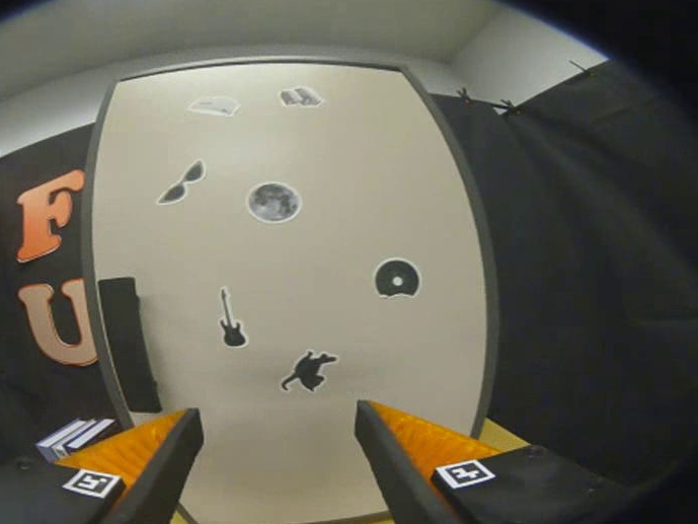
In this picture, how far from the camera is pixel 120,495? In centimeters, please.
4.8 centimeters
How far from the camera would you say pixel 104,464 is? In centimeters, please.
6.1 centimeters
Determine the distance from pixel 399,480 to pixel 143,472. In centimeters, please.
8.2 centimeters
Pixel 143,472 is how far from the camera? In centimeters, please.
6.4 centimeters
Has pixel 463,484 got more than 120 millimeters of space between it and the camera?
No
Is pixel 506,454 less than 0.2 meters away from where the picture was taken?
Yes
